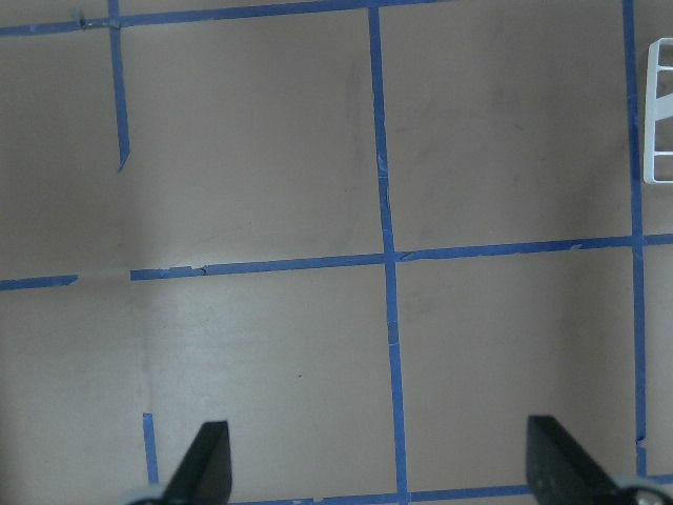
how far away is point 451,475 from the camera in this shot
In inches, please. 19.0 inches.
i need the depth for point 181,450
In inches, please. 19.0 inches.
I'd like the distance from the camera to point 433,226. In inches, please. 18.3 inches.
Tell me the distance from the viewpoint to point 567,397. In inches, please. 18.7 inches.
What distance is point 182,109 from the camera at, in inches? 18.1 inches.
